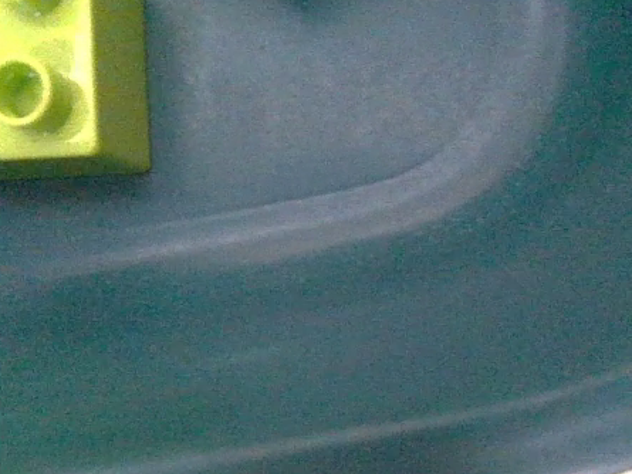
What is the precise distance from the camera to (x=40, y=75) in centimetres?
7.3

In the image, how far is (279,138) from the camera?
92mm

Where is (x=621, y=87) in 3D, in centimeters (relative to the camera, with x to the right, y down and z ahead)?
(4.2, -2.1, 7.6)

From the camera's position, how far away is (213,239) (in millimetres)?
91

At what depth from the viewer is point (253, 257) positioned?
8.9cm

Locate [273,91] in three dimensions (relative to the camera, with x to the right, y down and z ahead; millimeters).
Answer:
(-7, -24, 92)

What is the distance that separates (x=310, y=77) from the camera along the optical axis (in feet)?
0.300

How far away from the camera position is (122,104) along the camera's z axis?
0.085 m

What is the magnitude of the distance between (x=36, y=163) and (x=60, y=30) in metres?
0.019

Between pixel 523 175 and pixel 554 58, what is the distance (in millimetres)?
20

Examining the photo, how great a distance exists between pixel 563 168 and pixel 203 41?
0.197 ft

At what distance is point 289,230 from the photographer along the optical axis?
90 mm

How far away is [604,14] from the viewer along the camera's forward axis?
81 mm

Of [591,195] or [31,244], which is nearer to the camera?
[591,195]

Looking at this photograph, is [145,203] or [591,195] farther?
[145,203]

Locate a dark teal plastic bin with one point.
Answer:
(297, 351)
